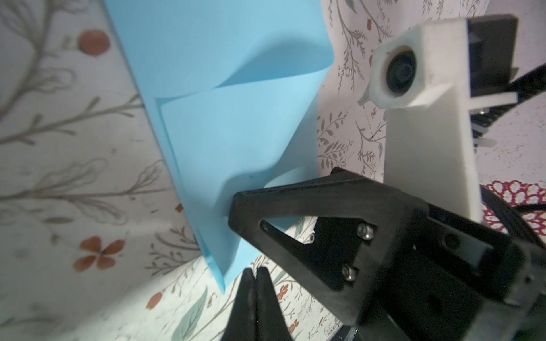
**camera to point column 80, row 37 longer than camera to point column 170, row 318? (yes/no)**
No

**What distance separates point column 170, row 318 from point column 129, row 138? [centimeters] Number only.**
8.9

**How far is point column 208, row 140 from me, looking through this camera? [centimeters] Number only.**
8.3

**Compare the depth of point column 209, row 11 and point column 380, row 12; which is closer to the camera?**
point column 209, row 11

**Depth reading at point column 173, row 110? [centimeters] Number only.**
7.1

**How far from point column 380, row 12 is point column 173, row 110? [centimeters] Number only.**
16.9

